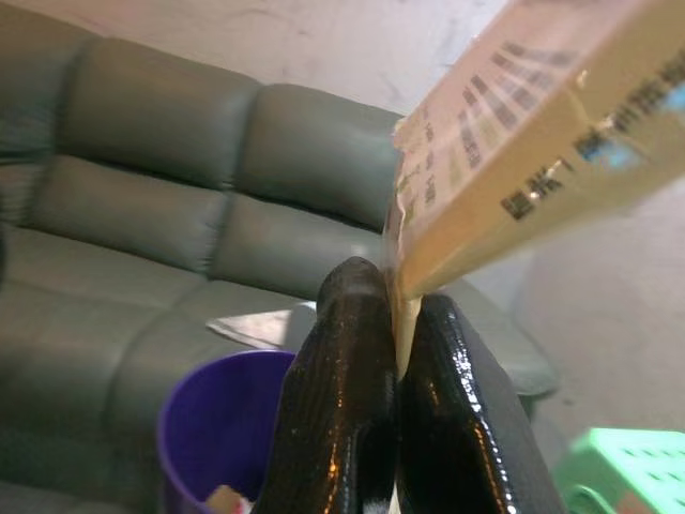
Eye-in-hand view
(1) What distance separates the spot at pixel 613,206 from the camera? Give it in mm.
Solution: The depth is 64 millimetres.
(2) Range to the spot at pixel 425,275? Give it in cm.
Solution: It's 6.3 centimetres away.
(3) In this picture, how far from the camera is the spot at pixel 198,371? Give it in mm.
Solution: Close to 519 millimetres.
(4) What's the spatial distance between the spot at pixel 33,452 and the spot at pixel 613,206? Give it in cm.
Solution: roughly 104.6 centimetres
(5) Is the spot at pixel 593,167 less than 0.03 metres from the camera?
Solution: nope
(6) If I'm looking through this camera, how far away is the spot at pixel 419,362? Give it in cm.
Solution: It's 6.4 centimetres away.
